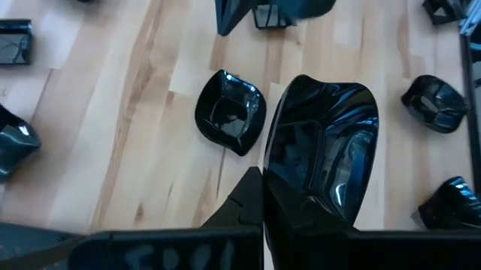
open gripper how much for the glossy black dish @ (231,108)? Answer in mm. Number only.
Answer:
84
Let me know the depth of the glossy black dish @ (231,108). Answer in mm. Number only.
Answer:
296
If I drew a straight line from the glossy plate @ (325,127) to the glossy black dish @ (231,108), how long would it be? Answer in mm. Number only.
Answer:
185
